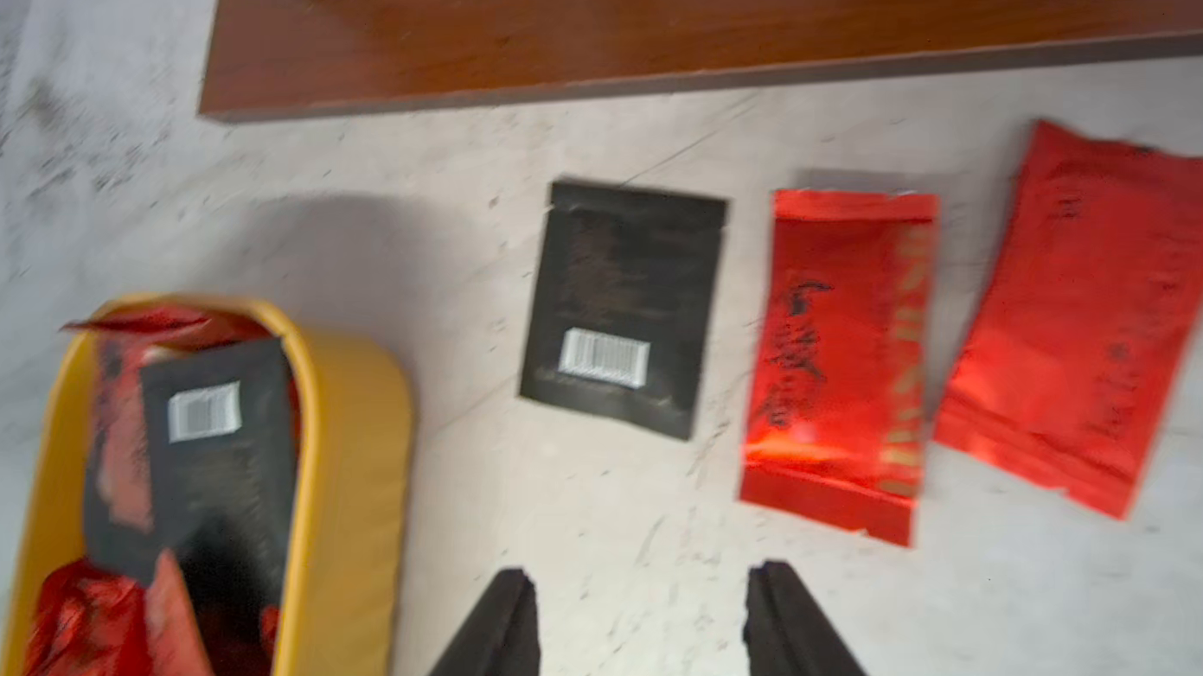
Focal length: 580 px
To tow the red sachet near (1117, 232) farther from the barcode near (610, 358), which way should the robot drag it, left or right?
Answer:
right
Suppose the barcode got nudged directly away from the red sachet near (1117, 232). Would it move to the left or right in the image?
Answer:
left
